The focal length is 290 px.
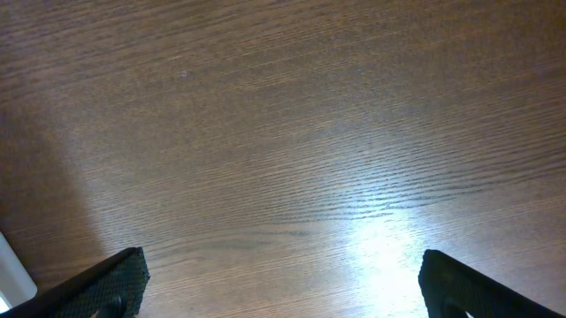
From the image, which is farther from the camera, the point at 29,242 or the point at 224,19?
the point at 29,242

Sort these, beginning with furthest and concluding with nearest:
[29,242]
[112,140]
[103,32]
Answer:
[29,242] > [112,140] > [103,32]

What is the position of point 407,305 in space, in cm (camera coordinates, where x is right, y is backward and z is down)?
(12.9, -28.9, 15.0)

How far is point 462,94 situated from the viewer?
0.727 feet

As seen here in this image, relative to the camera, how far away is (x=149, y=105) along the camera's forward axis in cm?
21.4

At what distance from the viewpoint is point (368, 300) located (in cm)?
28.5

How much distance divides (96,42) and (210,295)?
23.4 centimetres

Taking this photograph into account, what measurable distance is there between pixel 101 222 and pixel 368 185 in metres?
0.231

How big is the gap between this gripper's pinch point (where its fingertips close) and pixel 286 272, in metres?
0.190

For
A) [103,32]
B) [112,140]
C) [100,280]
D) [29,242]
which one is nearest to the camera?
[100,280]

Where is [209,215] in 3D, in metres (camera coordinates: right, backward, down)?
(-0.061, -0.247, 0.050)

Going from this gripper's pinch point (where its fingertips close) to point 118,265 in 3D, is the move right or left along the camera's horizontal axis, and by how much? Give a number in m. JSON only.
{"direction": "left", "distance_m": 0.045}

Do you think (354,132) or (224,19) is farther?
(354,132)

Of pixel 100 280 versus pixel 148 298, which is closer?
pixel 100 280

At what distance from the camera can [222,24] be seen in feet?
0.650

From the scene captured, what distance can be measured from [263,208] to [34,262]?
0.212 m

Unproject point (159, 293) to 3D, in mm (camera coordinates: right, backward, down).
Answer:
(-115, -271, 130)

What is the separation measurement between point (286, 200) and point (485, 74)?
0.185 m

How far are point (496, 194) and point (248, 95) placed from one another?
232 mm

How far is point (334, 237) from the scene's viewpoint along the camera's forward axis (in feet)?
0.849

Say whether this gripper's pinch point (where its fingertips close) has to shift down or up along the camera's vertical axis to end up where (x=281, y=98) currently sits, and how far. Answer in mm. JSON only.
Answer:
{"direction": "up", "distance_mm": 80}

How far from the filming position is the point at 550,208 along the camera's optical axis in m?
0.259

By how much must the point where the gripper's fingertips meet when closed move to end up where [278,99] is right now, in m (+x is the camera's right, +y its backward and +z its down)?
(-0.002, -0.122, -0.079)

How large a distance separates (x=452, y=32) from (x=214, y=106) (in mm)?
183

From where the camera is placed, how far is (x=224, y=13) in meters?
0.196

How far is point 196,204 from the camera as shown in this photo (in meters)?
0.243

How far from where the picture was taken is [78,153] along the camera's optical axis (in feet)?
0.733
